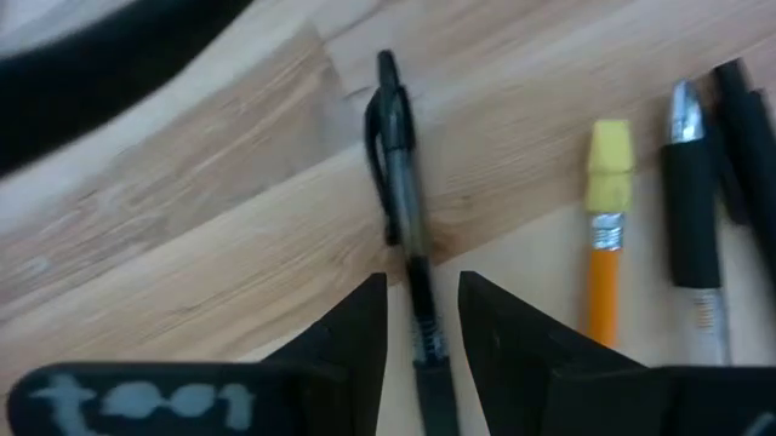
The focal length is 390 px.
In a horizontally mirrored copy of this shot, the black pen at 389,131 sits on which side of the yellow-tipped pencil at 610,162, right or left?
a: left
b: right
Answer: b
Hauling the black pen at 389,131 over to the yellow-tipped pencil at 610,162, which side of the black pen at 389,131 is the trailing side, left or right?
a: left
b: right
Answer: a
